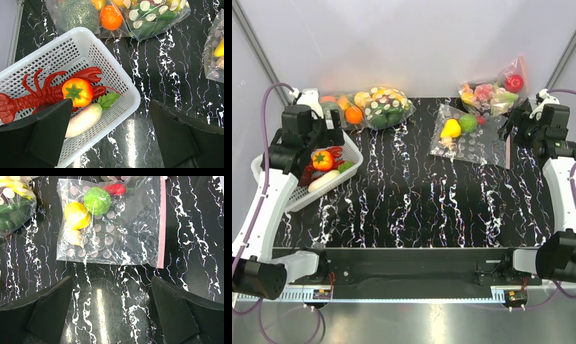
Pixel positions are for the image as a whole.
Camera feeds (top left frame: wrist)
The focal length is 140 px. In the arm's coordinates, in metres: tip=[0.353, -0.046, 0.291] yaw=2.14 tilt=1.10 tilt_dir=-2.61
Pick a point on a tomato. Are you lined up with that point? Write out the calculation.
Tomato: pixel (77, 91)
Where the gripper would land if it went straight down: (105, 111)
Error right in the image ≈ -0.069 m
Error up in the image ≈ 0.044 m
Image right, in the arm's axes = (cos(yaw), sin(yaw)) = (cos(2.14), sin(2.14)) = (-0.539, 0.842)
Image up, in the arm's axes = (-sin(yaw), cos(yaw)) = (-0.842, -0.539)
Move = error right · image right + error up · image up = -0.069 · (-0.539, 0.842) + 0.044 · (-0.842, -0.539) = (0.000, -0.082) m
Target = tip + move = (0.353, -0.046) + (0.000, -0.082) = (0.353, -0.128) m
Length of the move = √(0.000² + (-0.082)²) = 0.082 m
Lined up (within 0.02 m)? 0.082 ≥ 0.02, so no
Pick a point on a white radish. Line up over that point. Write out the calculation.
White radish: pixel (84, 118)
Where the gripper would land if it went straight down: (105, 111)
Error right in the image ≈ -0.055 m
Error up in the image ≈ -0.021 m
Image right, in the arm's axes = (cos(yaw), sin(yaw)) = (cos(2.14), sin(2.14)) = (-0.539, 0.842)
Image up, in the arm's axes = (-sin(yaw), cos(yaw)) = (-0.842, -0.539)
Move = error right · image right + error up · image up = -0.055 · (-0.539, 0.842) + (-0.021) · (-0.842, -0.539) = (0.047, -0.035) m
Target = tip + move = (0.353, -0.046) + (0.047, -0.035) = (0.400, -0.081) m
Length of the move = √(0.047² + (-0.035)²) = 0.059 m
Lined up before the move (within 0.02 m)? 0.059 ≥ 0.02, so no
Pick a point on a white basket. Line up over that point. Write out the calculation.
White basket: pixel (80, 33)
Where the gripper would land if it went straight down: (105, 111)
Error right in the image ≈ -0.071 m
Error up in the image ≈ 0.197 m
Image right, in the arm's axes = (cos(yaw), sin(yaw)) = (cos(2.14), sin(2.14)) = (-0.539, 0.842)
Image up, in the arm's axes = (-sin(yaw), cos(yaw)) = (-0.842, -0.539)
Move = error right · image right + error up · image up = -0.071 · (-0.539, 0.842) + 0.197 · (-0.842, -0.539) = (-0.128, -0.166) m
Target = tip + move = (0.353, -0.046) + (-0.128, -0.166) = (0.225, -0.212) m
Length of the move = √((-0.128)² + (-0.166)²) = 0.210 m
Lined up before the move (within 0.02 m)? 0.210 ≥ 0.02, so no
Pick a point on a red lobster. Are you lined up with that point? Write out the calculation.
Red lobster: pixel (38, 94)
Where the gripper would land if it went straight down: (105, 111)
Error right in the image ≈ -0.182 m
Error up in the image ≈ 0.042 m
Image right, in the arm's axes = (cos(yaw), sin(yaw)) = (cos(2.14), sin(2.14)) = (-0.539, 0.842)
Image up, in the arm's axes = (-sin(yaw), cos(yaw)) = (-0.842, -0.539)
Move = error right · image right + error up · image up = -0.182 · (-0.539, 0.842) + 0.042 · (-0.842, -0.539) = (0.063, -0.176) m
Target = tip + move = (0.353, -0.046) + (0.063, -0.176) = (0.416, -0.222) m
Length of the move = √(0.063² + (-0.176)²) = 0.187 m
Lined up (within 0.02 m)? 0.187 ≥ 0.02, so no
